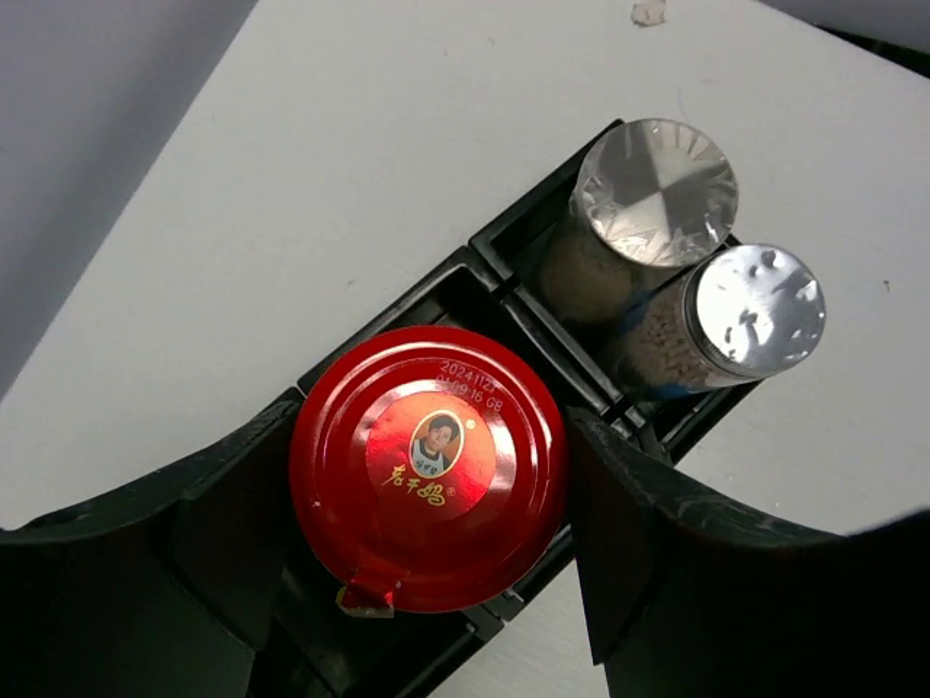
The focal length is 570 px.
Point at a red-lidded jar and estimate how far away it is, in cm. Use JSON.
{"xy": [430, 471], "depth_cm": 11.7}
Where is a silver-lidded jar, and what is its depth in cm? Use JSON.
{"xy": [744, 316], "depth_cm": 23.9}
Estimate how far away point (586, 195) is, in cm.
24.2
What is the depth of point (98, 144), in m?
0.39
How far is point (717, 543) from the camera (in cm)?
6.0
